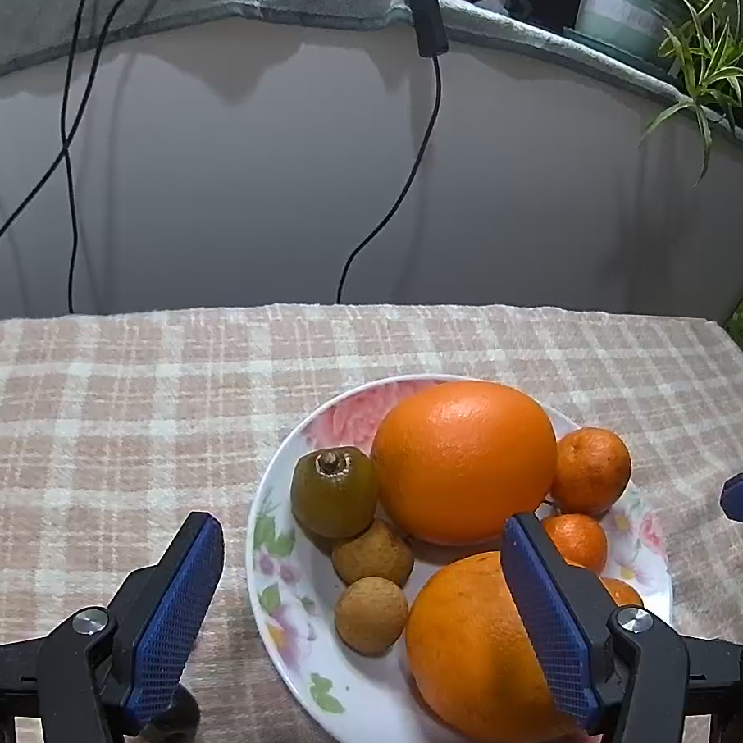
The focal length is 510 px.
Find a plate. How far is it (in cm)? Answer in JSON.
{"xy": [356, 696], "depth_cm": 14.1}
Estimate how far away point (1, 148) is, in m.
0.285
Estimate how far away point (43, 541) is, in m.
0.172
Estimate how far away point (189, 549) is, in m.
0.101
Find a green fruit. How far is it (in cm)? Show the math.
Position in the image: (333, 489)
Opposite edges: (291, 493), (377, 493)
Apparent span = 377 - 291 = 86 px
Physical span ≈ 3.0 cm
Distance from the camera = focal length * physical span / apparent span = 510 * 3.0 / 86 = 17.8 cm
